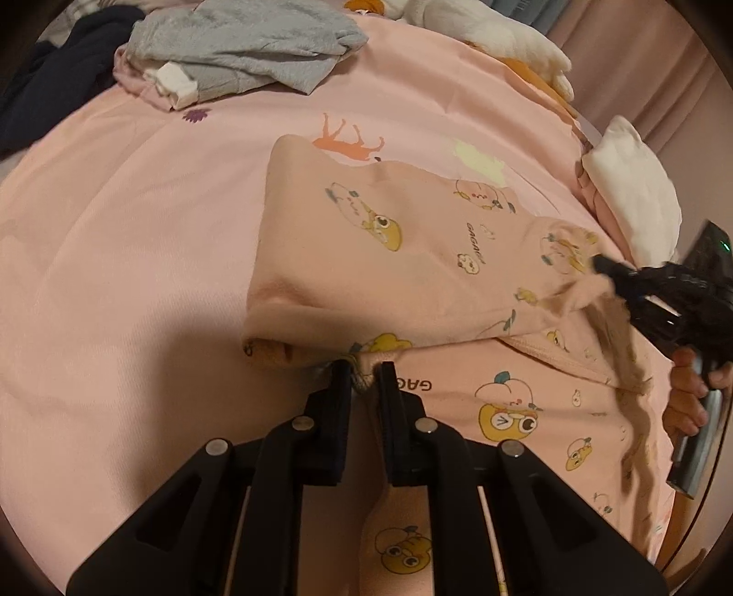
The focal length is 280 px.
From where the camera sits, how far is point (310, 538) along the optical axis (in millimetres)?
73

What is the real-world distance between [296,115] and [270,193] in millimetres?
102

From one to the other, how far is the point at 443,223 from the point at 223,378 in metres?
0.142

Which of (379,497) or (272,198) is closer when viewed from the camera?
(379,497)

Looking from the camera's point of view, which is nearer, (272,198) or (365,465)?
(365,465)

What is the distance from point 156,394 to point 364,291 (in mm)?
97

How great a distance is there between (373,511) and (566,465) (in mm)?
114

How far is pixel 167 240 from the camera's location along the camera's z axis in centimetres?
10.7

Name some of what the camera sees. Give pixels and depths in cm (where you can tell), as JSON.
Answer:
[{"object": "white plush toy", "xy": [494, 41]}, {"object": "grey garment", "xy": [238, 45]}, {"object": "small pink garment", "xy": [412, 256], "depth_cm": 14.4}, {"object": "pink bed sheet", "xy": [114, 284]}]

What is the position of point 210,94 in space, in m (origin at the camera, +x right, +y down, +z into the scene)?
(-0.132, -0.174, 0.162)

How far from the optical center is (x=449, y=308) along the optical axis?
13.4cm

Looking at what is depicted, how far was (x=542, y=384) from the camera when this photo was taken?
0.133 m

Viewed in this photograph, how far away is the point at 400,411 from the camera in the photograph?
0.084m

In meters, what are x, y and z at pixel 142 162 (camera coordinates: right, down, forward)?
(-0.142, -0.088, 0.120)

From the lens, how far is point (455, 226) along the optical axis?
16.4 cm

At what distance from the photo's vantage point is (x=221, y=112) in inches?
6.39

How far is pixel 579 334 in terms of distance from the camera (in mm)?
163

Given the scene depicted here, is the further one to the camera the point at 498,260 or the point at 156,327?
the point at 498,260
